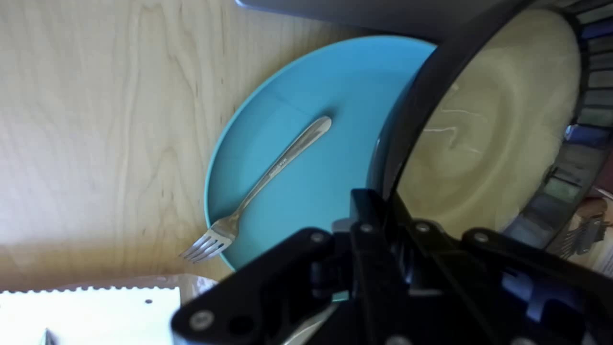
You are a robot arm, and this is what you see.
depth of the spot at pixel [87, 192] = 25 cm
the spot at pixel [383, 242] camera range = 11 cm
the spot at pixel [17, 172] range from camera = 23 cm
the spot at pixel [356, 27] observed depth = 24 cm
distance from camera to the spot at pixel [4, 96] = 21 cm
the spot at pixel [121, 159] observed depth = 25 cm
